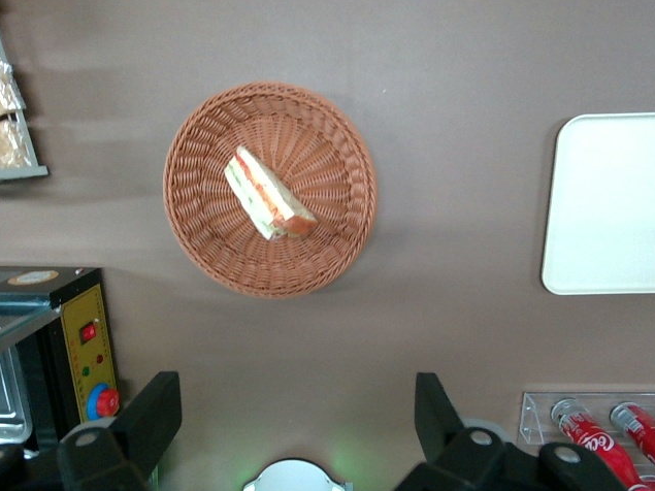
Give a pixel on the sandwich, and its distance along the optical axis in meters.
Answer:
(268,194), 0.500 meters

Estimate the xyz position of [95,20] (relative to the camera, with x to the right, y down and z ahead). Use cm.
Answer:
(-31.8, -30.9, 55.2)

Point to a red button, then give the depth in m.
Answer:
(89, 332), 0.609 m

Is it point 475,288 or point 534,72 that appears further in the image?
point 475,288

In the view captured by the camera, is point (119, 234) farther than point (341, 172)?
Yes

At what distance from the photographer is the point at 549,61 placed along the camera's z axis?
0.541m

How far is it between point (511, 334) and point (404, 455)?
0.945 feet

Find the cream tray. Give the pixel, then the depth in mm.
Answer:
(607,203), 581 mm

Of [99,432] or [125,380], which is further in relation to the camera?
[125,380]

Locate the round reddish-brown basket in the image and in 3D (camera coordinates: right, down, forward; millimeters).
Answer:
(332, 246), at (8, 1, 592)

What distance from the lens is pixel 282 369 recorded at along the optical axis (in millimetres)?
673

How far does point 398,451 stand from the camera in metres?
0.704

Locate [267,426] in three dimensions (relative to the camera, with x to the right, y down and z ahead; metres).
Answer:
(-0.106, 0.321, 0.702)

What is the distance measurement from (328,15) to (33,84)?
16.92 inches

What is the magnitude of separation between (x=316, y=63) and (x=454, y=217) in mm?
297

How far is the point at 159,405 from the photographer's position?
0.425 feet

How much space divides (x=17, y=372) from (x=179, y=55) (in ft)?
1.648

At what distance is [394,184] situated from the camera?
1.935 feet

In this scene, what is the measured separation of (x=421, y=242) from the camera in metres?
0.610

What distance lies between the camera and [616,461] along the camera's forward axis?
1.781ft

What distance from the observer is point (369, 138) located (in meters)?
0.575
